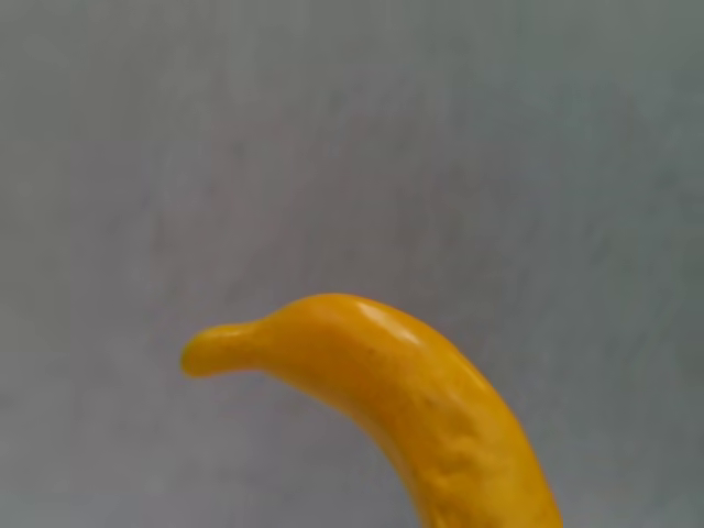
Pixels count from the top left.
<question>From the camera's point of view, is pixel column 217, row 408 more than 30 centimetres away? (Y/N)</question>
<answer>Y</answer>
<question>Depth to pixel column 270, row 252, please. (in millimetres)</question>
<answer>Maybe 625 millimetres.</answer>
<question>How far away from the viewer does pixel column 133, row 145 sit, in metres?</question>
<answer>I'd say 0.598 metres.</answer>
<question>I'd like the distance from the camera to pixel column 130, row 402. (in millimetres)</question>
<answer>609 millimetres or so.</answer>
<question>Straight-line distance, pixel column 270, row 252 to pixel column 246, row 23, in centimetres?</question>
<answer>20.9 centimetres or so.</answer>
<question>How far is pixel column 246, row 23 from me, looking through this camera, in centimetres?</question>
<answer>Around 61.4 centimetres.</answer>
